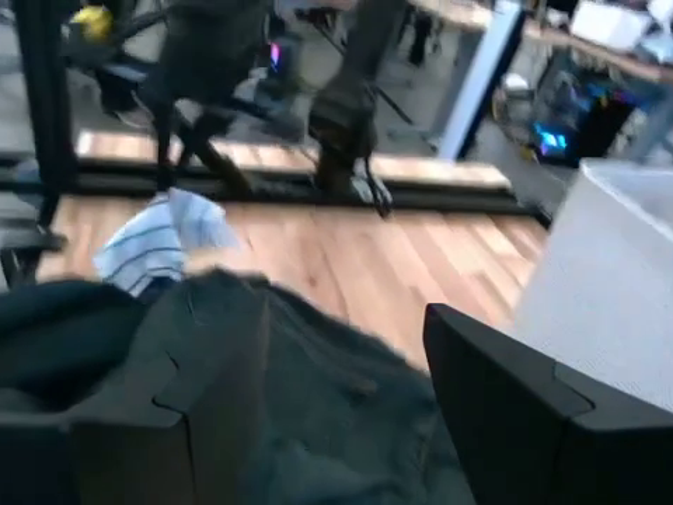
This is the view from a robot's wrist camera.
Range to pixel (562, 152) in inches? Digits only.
127.7
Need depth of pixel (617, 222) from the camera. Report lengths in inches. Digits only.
13.7
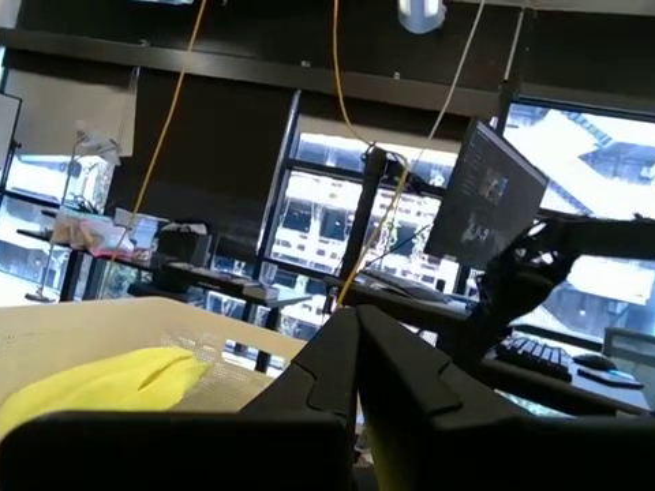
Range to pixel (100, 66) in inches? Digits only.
146.1
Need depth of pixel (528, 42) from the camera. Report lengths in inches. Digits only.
127.0
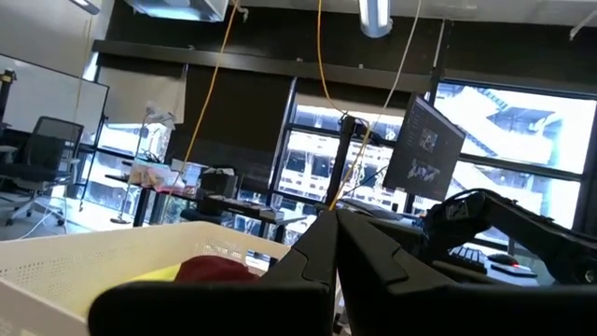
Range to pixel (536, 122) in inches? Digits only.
120.0
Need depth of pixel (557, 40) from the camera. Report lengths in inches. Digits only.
117.0
